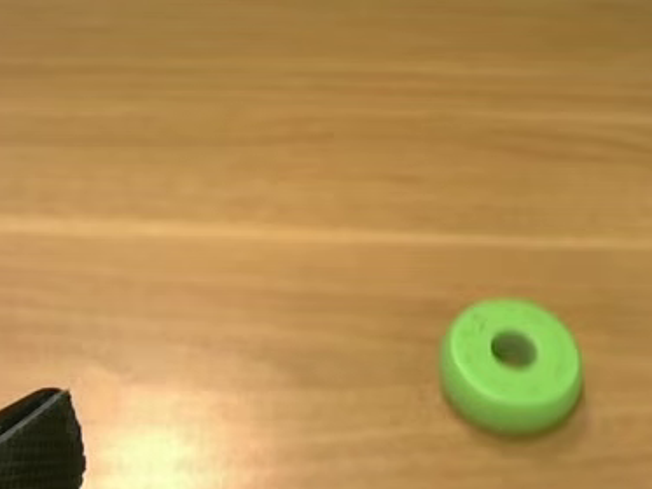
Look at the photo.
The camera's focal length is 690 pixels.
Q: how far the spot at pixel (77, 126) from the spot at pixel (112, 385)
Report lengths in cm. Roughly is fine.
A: Around 17 cm.
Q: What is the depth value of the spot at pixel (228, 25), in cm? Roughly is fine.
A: Looks like 46 cm.
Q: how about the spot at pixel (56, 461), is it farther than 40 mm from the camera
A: yes
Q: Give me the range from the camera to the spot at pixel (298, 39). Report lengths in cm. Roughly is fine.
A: Estimated at 45 cm.
